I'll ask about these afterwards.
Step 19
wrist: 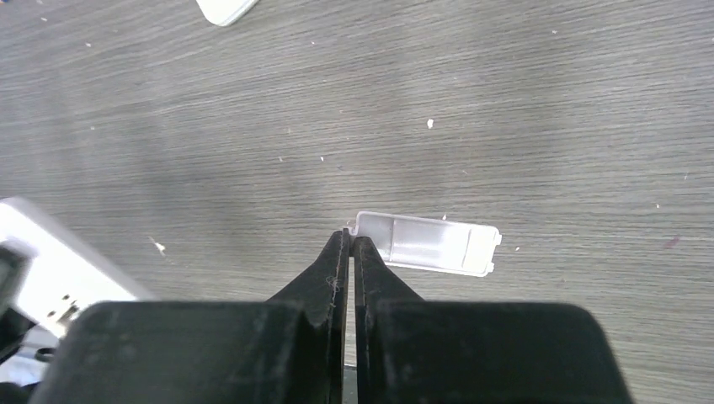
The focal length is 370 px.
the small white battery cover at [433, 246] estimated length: 2.2 inches
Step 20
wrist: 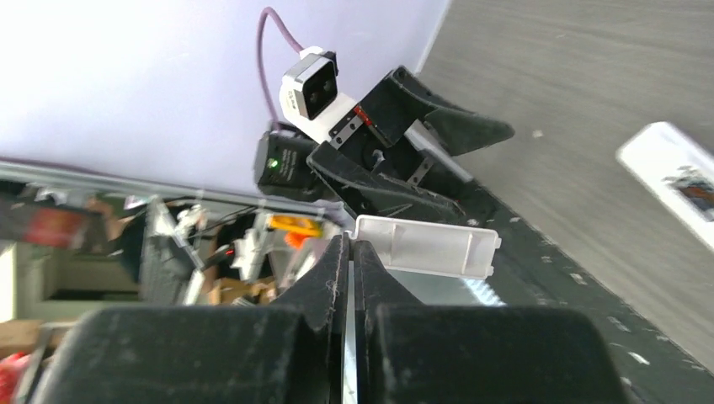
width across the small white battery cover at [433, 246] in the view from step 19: 0.8 inches
